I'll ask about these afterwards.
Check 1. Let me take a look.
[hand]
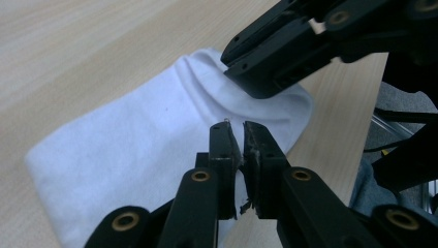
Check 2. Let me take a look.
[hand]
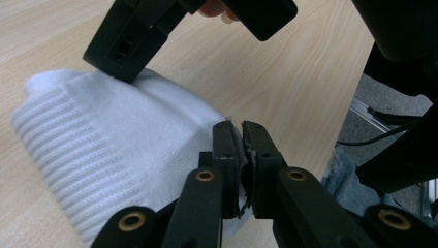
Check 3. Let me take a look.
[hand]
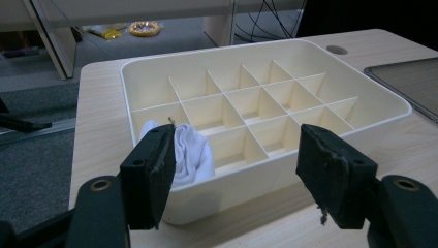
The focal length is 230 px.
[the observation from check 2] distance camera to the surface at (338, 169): 216 mm
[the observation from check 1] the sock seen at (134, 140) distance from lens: 126 mm
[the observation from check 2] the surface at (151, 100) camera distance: 89 mm
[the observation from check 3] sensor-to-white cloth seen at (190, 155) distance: 193 mm
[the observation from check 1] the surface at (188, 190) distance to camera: 63 mm
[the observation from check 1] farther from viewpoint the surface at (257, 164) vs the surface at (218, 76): The surface at (218, 76)
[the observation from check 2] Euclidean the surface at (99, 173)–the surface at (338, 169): 212 mm
